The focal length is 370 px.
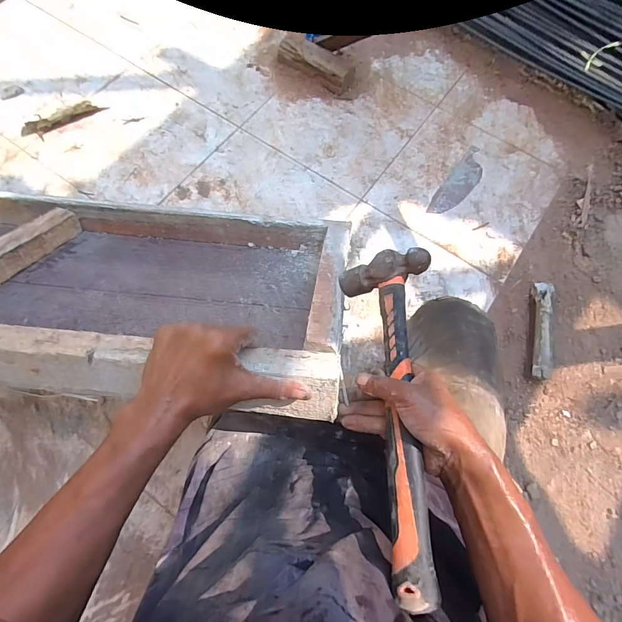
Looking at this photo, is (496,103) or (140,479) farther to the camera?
(496,103)

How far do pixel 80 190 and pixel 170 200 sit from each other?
23.1cm

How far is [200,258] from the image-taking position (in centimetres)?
64.9

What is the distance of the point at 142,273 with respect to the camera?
0.602 m

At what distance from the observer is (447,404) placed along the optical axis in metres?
0.352

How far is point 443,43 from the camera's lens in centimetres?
107.3

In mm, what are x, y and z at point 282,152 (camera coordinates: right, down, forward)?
(-75, -419, 966)

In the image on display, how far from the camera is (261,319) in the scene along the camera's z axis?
1.701ft

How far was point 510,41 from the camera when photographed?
1017 millimetres

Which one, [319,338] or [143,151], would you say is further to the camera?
[143,151]

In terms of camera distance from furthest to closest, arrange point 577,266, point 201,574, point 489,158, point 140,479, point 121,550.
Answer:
point 489,158 → point 577,266 → point 121,550 → point 201,574 → point 140,479

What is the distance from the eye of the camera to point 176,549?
408 mm

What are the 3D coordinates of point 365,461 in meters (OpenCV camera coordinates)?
(0.065, 0.180, 0.437)

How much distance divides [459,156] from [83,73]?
3.542 ft

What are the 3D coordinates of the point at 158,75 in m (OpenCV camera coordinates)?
(-0.436, -0.672, 1.046)

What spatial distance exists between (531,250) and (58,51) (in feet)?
4.636

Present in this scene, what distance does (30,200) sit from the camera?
0.691 meters

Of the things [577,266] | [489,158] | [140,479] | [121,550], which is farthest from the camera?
[489,158]

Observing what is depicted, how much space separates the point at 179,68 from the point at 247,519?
46.33 inches

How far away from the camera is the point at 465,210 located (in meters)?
0.908

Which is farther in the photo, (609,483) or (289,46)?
(289,46)

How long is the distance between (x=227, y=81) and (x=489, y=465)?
1.135 m

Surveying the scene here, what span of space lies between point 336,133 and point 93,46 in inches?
30.10
